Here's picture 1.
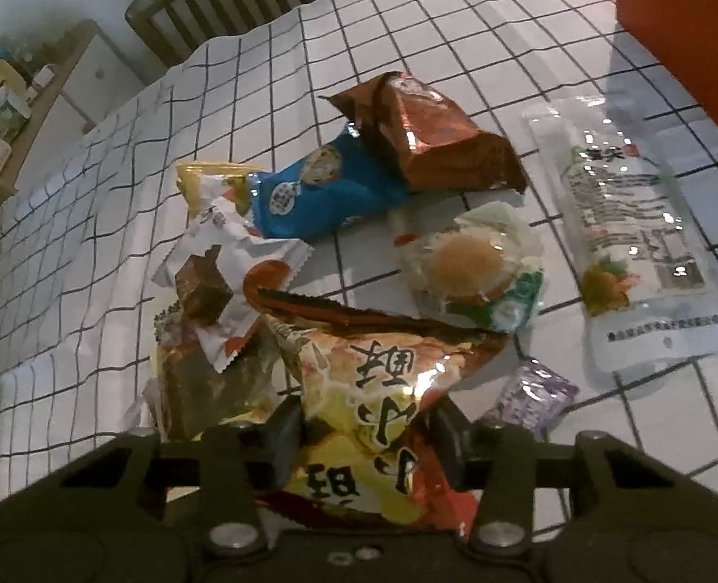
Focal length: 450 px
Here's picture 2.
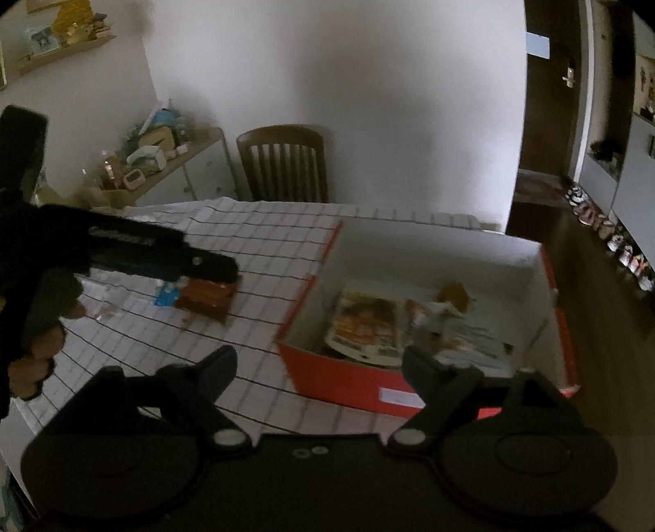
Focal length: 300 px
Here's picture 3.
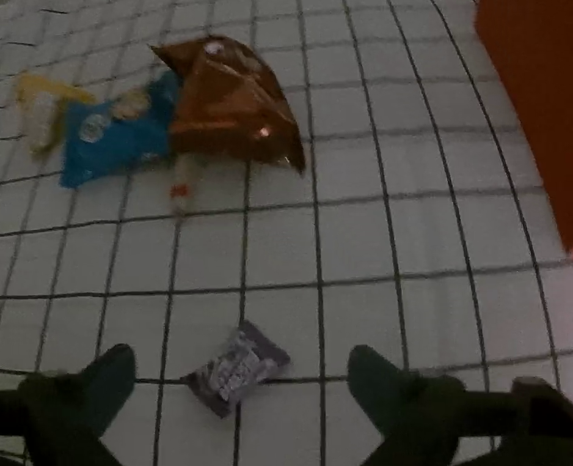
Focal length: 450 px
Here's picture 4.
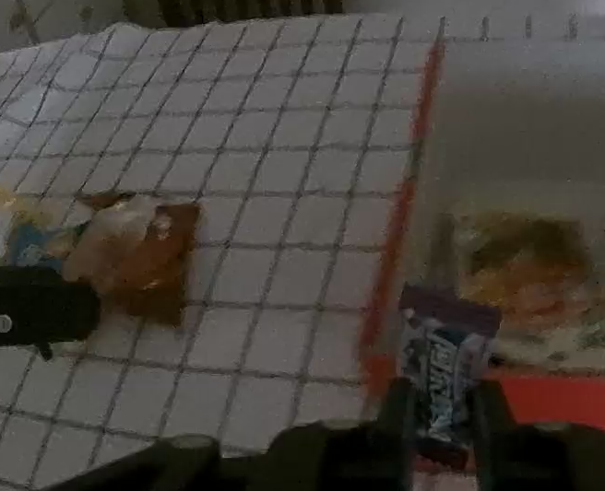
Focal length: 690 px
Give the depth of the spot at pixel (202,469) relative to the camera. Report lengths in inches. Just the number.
3.4

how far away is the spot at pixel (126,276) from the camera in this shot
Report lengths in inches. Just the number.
15.5

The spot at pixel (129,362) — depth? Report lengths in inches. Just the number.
16.0

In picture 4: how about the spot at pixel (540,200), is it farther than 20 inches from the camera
Nope.

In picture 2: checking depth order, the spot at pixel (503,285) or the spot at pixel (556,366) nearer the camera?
spot at pixel (556,366)

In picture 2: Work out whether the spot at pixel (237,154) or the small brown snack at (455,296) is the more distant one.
spot at pixel (237,154)

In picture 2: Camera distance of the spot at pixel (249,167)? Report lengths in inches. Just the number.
50.9

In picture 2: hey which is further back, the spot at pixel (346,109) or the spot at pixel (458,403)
spot at pixel (346,109)

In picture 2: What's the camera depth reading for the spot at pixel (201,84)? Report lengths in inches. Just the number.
42.3

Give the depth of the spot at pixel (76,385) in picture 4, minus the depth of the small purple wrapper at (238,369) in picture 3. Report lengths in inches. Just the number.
8.1

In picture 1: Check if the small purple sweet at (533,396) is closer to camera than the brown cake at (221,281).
Yep.

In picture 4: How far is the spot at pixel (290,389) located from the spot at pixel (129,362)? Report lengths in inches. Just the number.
4.2

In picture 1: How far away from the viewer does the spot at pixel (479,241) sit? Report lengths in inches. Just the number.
7.4

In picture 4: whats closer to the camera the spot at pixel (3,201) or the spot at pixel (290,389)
spot at pixel (290,389)

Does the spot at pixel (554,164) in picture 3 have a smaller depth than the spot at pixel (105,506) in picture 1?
Nope.

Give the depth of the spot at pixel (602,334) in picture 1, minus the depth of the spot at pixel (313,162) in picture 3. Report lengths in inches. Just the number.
-3.2

